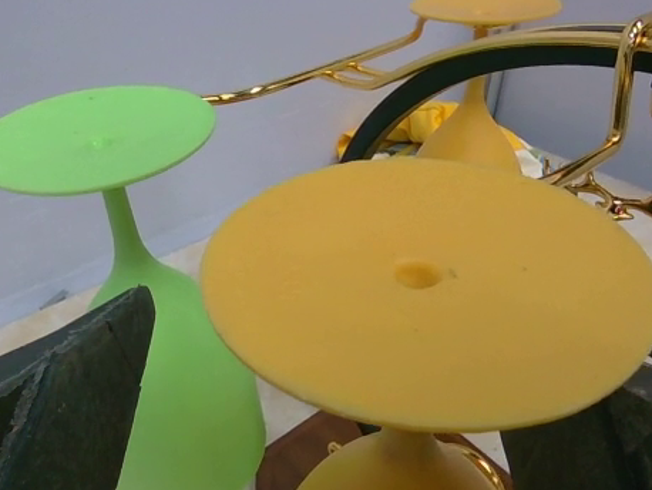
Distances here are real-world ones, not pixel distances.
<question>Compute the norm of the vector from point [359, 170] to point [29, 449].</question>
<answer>79 mm</answer>
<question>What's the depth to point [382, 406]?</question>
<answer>70 mm</answer>
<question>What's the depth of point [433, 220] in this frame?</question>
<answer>102 mm</answer>
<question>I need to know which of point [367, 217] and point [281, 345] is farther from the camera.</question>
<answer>point [367, 217]</answer>
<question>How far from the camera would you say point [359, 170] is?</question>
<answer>118 mm</answer>
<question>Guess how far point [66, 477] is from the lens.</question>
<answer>99 mm</answer>
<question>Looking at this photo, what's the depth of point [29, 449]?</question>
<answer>86 mm</answer>
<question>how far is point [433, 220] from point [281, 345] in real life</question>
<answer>40 mm</answer>
